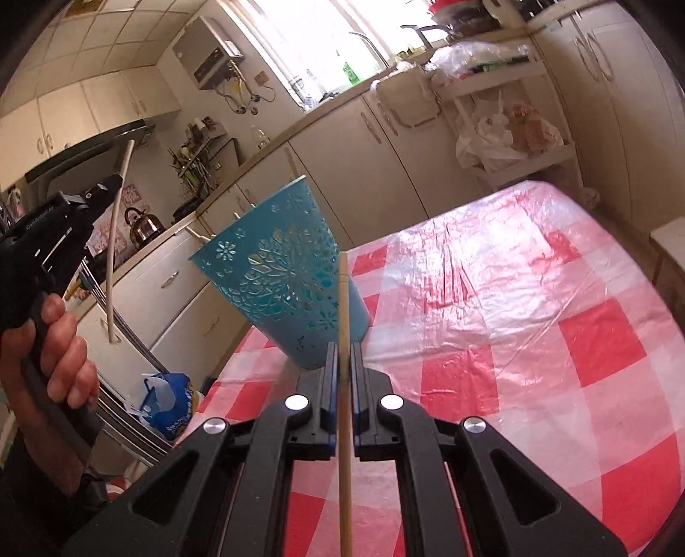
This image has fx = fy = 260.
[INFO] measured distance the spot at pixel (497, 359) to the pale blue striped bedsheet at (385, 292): can't see any pale blue striped bedsheet
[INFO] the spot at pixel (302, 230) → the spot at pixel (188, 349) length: 48 inches
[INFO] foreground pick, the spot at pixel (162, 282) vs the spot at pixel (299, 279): the spot at pixel (299, 279)
